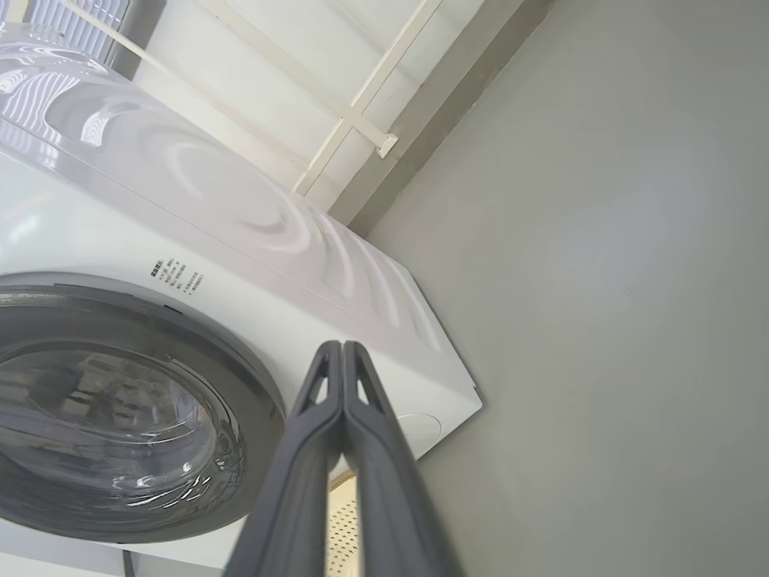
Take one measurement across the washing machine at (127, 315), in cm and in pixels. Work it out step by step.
Physical size ≈ 68.8 cm
Edges: (81, 537), (171, 112)
Size in pixels = √((171 - 81)² + (537 - 112)²) = 434 px
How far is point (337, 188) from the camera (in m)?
1.42
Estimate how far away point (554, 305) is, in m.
0.59
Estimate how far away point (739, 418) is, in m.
0.36
